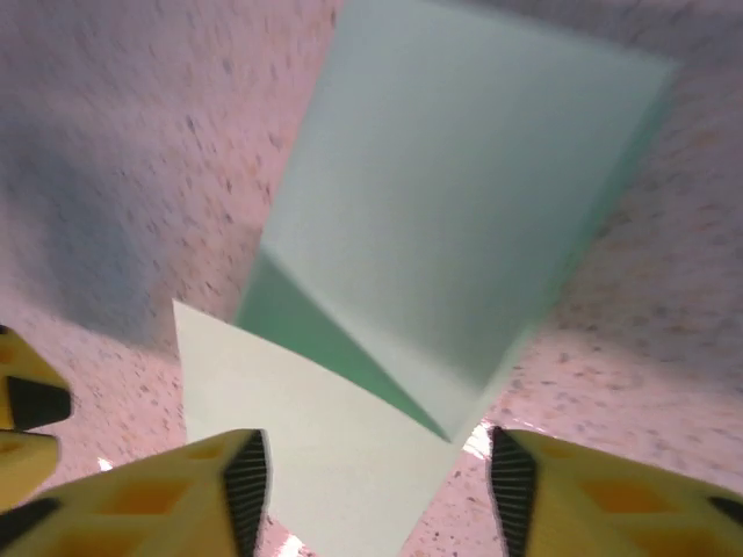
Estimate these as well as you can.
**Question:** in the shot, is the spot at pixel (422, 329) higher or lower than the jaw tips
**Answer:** higher

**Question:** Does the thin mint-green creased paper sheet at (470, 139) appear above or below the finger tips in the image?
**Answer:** above

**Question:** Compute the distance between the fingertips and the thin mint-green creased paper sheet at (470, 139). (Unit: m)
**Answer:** 0.089 metres

